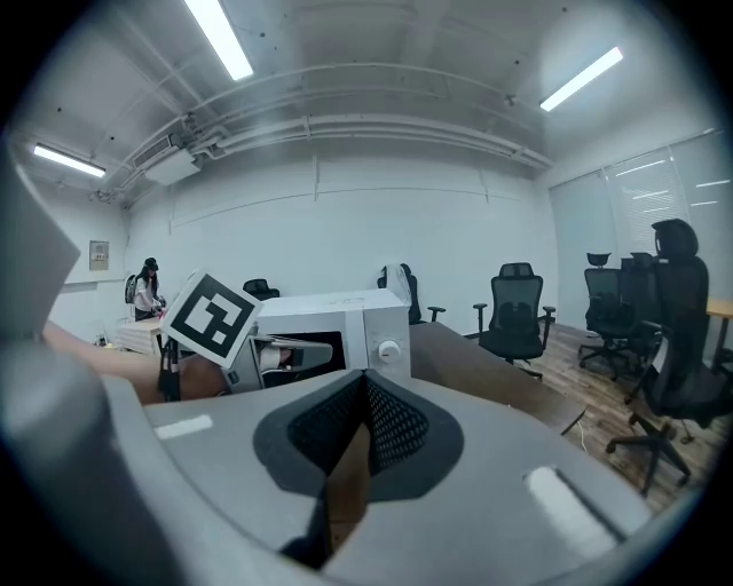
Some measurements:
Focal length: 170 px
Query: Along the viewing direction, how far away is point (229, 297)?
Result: Around 12.1 centimeters.
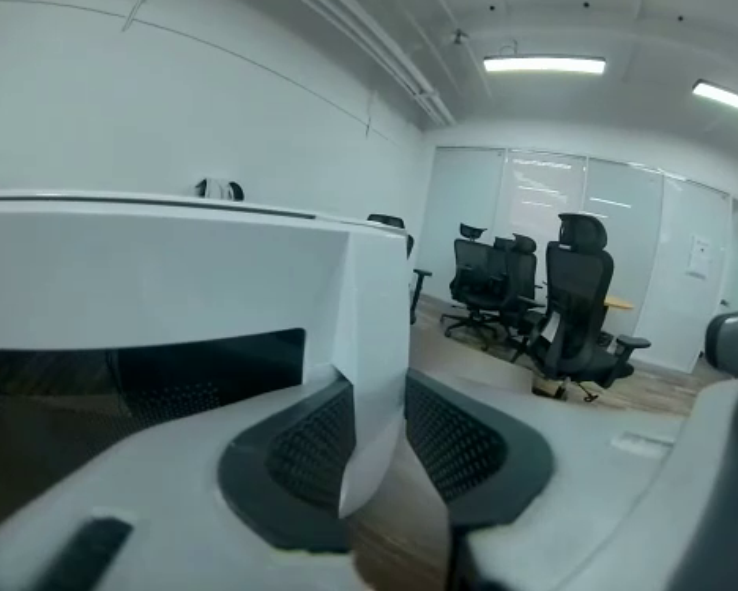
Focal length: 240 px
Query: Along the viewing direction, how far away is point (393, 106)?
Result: Around 256.4 centimeters.
